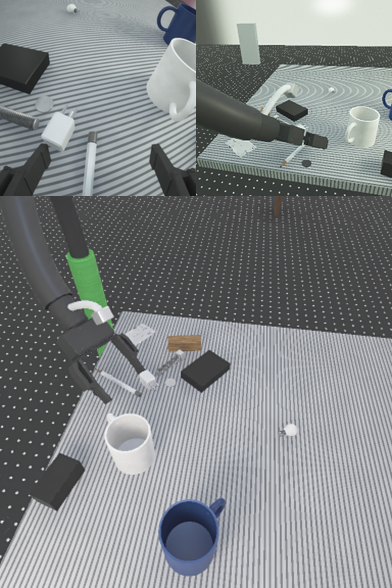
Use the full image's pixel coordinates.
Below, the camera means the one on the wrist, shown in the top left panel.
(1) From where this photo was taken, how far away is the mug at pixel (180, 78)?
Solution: 0.156 m
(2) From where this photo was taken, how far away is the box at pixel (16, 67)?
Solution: 0.189 m
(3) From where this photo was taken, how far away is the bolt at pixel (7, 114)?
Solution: 0.155 m
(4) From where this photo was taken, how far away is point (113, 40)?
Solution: 0.293 m
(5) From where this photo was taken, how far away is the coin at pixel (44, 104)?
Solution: 0.189 m
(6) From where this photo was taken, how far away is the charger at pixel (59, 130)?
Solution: 0.145 m
